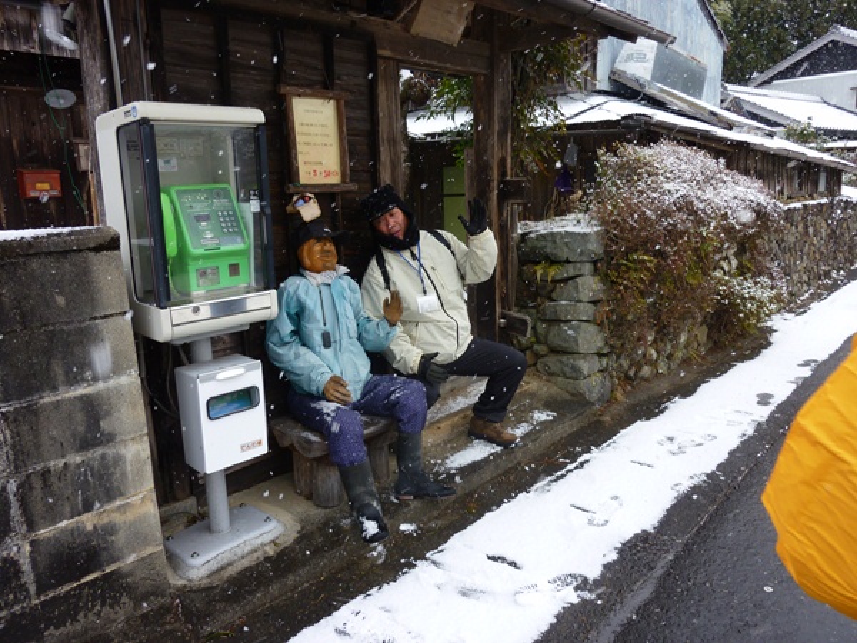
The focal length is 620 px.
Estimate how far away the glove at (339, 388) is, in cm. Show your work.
Edge pixels: (337, 375), (337, 403)
Actual size ≈ 11.3 cm
Size in the image = 403 − 375 = 28 px
Depth = focal length × actual size ÷ size in the image = 620 × 11.3 ÷ 28 = 250.2 cm
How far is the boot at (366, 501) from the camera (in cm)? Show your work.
Edge pixels: (353, 464), (374, 542)
Actual size ≈ 34.1 cm
Size in the image = √((374 − 353)² + (542 − 464)²) = 81 px
Depth = focal length × actual size ÷ size in the image = 620 × 34.1 ÷ 81 = 261.0 cm
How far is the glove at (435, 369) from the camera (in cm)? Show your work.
Edge pixels: (433, 352), (433, 385)
Actual size ≈ 14.8 cm
Size in the image = 385 − 352 = 33 px
Depth = focal length × actual size ÷ size in the image = 620 × 14.8 ÷ 33 = 278.1 cm
